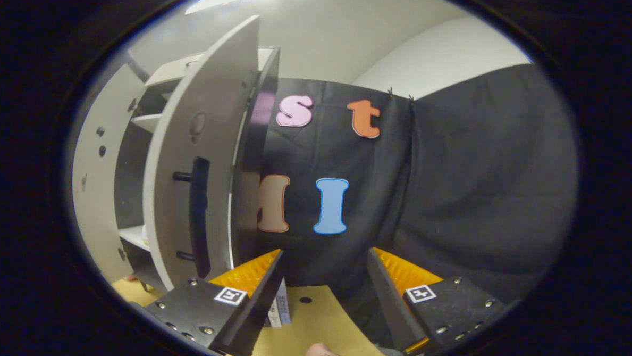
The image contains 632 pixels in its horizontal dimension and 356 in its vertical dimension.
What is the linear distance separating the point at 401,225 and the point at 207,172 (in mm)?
949

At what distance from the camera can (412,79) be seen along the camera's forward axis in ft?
3.046

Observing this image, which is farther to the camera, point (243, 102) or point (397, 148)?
point (397, 148)

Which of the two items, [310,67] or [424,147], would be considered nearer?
[424,147]

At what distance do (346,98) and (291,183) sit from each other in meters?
0.642

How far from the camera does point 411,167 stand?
84.8 centimetres

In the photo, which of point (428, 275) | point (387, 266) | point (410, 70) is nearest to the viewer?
point (428, 275)

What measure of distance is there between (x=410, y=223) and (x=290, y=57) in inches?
85.54

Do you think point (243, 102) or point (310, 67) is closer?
point (243, 102)

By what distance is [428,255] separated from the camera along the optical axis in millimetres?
609

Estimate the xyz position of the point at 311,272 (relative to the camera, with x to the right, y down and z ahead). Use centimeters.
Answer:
(-3.0, 57.7, 78.6)

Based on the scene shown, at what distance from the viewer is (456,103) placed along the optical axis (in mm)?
567

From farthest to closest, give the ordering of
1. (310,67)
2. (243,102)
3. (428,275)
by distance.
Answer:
(310,67) > (243,102) > (428,275)

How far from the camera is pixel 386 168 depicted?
0.837 meters

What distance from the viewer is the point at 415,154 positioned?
827 millimetres

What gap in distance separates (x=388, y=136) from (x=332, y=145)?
1.055 ft

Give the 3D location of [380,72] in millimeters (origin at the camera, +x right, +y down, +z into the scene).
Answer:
(644, -1233, 1338)

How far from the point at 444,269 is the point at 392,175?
609 mm

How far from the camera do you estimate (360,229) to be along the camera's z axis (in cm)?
81.6

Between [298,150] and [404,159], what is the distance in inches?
22.57

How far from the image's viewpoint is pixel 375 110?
880 mm

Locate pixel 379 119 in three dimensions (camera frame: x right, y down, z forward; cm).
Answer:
(36.0, -38.2, 88.1)

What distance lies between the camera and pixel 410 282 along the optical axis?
0.078 metres
